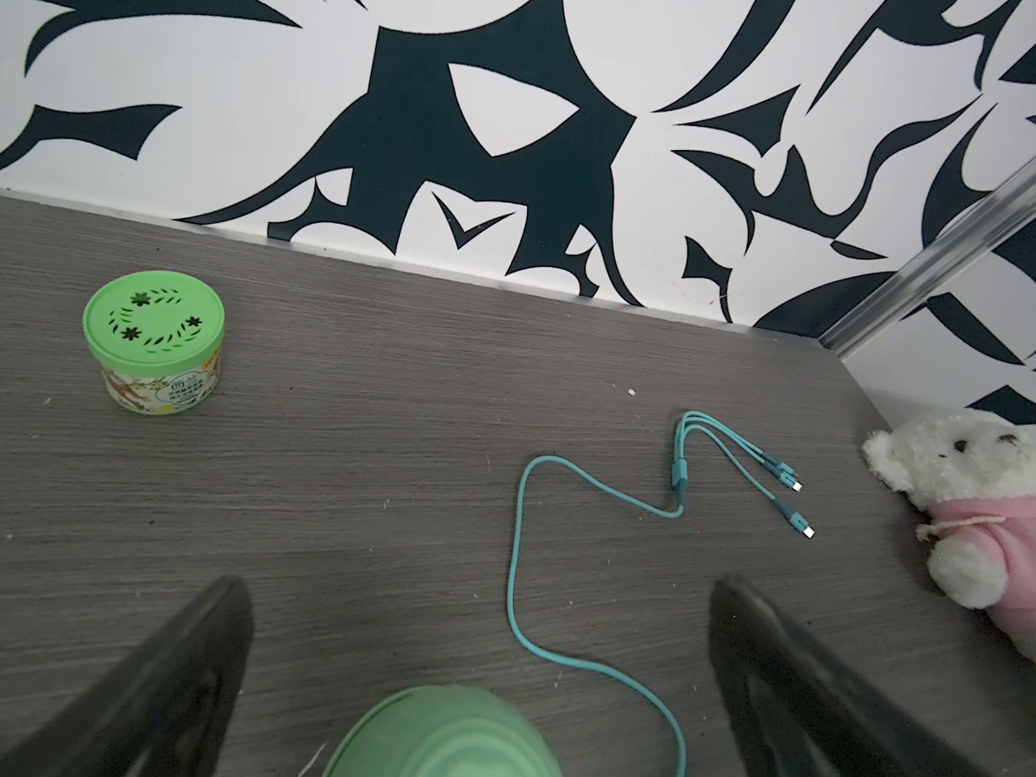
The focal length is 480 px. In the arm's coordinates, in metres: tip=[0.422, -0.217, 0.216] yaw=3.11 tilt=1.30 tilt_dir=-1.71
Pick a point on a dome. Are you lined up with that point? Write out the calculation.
Dome: at (440, 738)
Spot straight below the gripper: (321, 754)
Gap right in the picture ≈ 0.021 m
Gap up in the picture ≈ -0.007 m, after correcting for the viewing angle (in raw pixels, the point is above the landing spot)
Picture right, in the arm's axes = (cos(yaw), sin(yaw)) = (cos(3.11), sin(3.11)) = (-1.000, 0.032)
Picture up, in the arm's axes = (-sin(yaw), cos(yaw)) = (-0.032, -1.000)
Move = gap right × picture right + gap up × picture up = 0.021 × (-1.000, 0.032) + (-0.007) × (-0.032, -1.000) = (-0.021, 0.008) m
Goal = tip + move = (0.422, -0.217) + (-0.021, 0.008) = (0.401, -0.209) m
Distance to move = √((-0.021)² + 0.008²) = 0.022 m
Lined up (within 0.02 m)? 0.022 ≥ 0.02, so no
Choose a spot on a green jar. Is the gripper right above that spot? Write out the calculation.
Green jar: at (153, 336)
Spot straight below the gripper: (321, 754)
Gap right in the picture ≈ -0.136 m
Gap up in the picture ≈ 0.157 m
Picture right, in the arm's axes = (cos(yaw), sin(yaw)) = (cos(3.11), sin(3.11)) = (-1.000, 0.032)
Picture up, in the arm's axes = (-sin(yaw), cos(yaw)) = (-0.032, -1.000)
Move = gap right × picture right + gap up × picture up = -0.136 × (-1.000, 0.032) + 0.157 × (-0.032, -1.000) = (0.131, -0.161) m
Goal = tip + move = (0.422, -0.217) + (0.131, -0.161) = (0.553, -0.378) m
Distance to move = √(0.131² + (-0.161)²) = 0.208 m
Lined up (within 0.02 m)? 0.208 ≥ 0.02, so no
